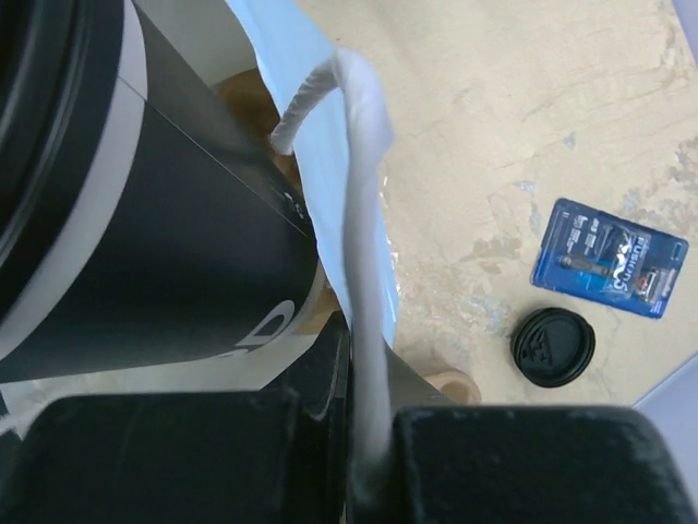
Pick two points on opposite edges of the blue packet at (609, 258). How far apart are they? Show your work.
Real size ≈ 9.9 cm
Opposite edges: (596, 300), (623, 219)
Size in pixels = √((623 − 596)² + (300 − 219)²) = 85 px
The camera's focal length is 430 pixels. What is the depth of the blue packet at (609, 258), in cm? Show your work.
Depth = focal length × real size ÷ size in pixels = 430 × 9.9 ÷ 85 = 50.1 cm
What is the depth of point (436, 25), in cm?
42.1
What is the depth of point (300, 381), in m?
0.085
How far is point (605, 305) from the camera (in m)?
0.516
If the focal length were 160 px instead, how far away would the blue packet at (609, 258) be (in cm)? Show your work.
Depth = focal length × real size ÷ size in pixels = 160 × 9.9 ÷ 85 = 18.6 cm
